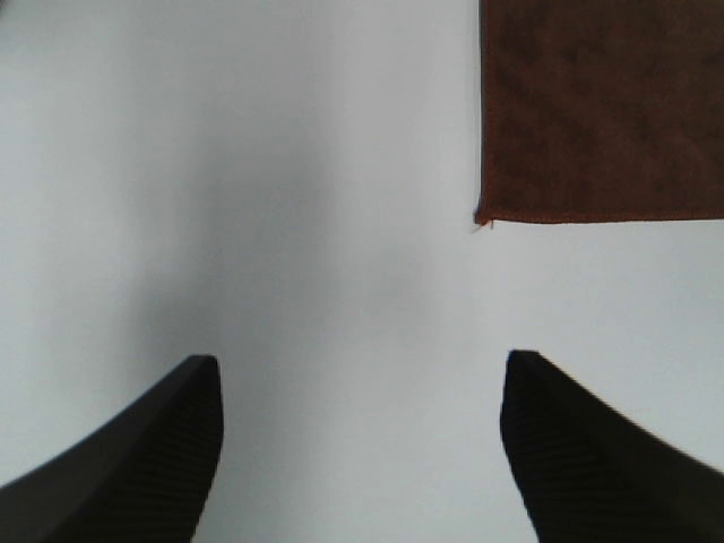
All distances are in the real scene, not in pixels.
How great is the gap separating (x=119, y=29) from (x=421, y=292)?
0.154m

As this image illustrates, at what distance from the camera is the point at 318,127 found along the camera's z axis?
0.224 meters

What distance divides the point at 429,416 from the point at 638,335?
0.113 metres

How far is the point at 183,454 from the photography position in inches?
3.84

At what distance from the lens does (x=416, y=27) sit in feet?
0.771

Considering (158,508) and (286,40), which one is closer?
(158,508)

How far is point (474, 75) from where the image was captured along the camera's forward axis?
0.243m

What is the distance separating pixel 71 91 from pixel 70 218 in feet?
0.148

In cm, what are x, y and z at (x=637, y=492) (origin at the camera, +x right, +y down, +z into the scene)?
(3.4, 3.0, 6.9)

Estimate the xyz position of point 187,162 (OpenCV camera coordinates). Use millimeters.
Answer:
(-65, -32, 211)

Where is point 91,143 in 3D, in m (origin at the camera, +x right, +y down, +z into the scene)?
(-0.096, -0.037, 0.202)

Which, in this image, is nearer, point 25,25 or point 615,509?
point 615,509

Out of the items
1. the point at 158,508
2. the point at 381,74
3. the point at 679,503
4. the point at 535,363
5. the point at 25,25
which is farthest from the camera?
the point at 381,74

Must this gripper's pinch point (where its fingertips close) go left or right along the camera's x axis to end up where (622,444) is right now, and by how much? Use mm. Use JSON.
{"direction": "right", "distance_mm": 38}

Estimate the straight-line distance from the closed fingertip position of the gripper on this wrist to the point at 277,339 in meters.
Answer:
0.107

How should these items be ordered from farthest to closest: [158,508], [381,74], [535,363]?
[381,74], [535,363], [158,508]

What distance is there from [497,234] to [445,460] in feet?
0.335

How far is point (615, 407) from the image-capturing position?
27.1 centimetres

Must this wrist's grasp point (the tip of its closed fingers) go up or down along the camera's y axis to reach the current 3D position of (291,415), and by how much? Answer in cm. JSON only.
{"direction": "down", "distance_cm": 3.6}

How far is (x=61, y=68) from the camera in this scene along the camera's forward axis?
0.652 ft

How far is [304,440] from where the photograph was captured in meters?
0.228

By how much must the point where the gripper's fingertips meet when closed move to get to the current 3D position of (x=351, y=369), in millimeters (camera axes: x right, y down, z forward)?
(-4, 19, 111)

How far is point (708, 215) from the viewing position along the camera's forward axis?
0.279m

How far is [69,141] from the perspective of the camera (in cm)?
20.0

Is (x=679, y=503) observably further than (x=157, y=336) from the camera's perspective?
No

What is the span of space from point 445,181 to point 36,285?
0.531ft

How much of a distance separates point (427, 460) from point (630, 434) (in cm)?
17.3
